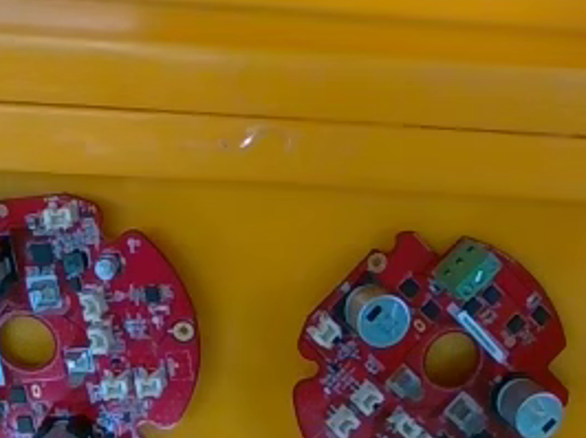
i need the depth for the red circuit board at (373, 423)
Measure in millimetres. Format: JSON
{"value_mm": 276}
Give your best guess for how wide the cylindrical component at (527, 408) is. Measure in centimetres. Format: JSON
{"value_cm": 2.1}
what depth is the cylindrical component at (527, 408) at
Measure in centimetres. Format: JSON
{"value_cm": 26.9}
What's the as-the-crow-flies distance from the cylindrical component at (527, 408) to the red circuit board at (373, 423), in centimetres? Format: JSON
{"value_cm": 4.8}
